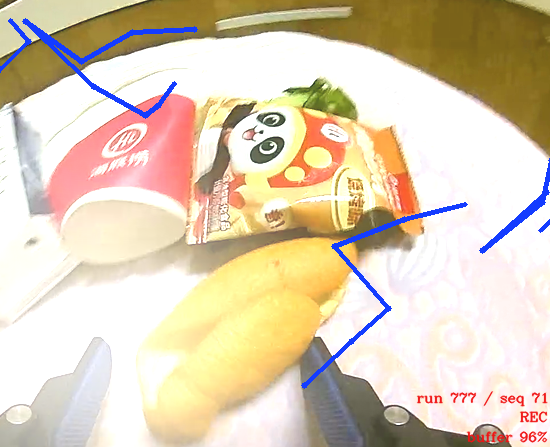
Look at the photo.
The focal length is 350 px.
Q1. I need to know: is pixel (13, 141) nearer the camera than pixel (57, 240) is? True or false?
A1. False

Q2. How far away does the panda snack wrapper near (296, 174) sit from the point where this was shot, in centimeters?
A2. 12.6

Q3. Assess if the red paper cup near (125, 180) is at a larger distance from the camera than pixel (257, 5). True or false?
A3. False

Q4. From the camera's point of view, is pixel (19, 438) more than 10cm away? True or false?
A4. False

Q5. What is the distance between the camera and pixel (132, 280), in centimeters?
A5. 14.3

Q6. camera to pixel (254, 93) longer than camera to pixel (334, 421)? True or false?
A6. True

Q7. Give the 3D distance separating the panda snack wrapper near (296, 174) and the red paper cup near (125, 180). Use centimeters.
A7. 6.0

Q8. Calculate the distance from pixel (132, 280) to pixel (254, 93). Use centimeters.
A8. 15.4

